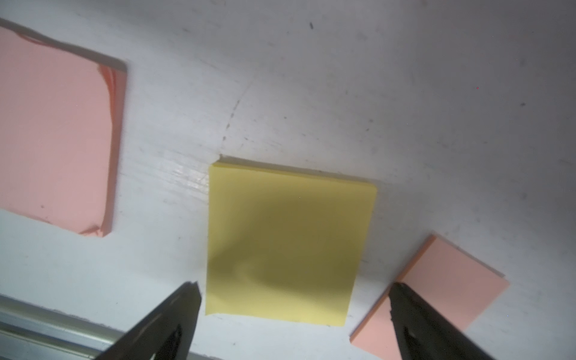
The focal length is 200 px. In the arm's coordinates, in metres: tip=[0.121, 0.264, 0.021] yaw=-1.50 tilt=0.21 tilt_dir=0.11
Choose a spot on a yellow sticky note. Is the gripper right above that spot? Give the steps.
Yellow sticky note: pixel (289, 223)
Where the gripper would land: (290, 277)
Error right in the picture ≈ -0.001 m
Error up in the picture ≈ 0.029 m
Picture right, in the arm's axes = (cos(yaw), sin(yaw)) = (cos(-1.50), sin(-1.50)) = (0.071, -0.997)
Picture up, in the arm's axes = (-sin(yaw), cos(yaw)) = (0.997, 0.071)
Move = error right × picture right + error up × picture up = -0.001 × (0.071, -0.997) + 0.029 × (0.997, 0.071) = (0.029, 0.003) m
Target = tip + move = (0.121, 0.264) + (0.029, 0.003) = (0.150, 0.267) m
Distance to move = √(0.029² + 0.003²) = 0.029 m
Lined up (within 0.02 m)? 0.029 ≥ 0.02, so no
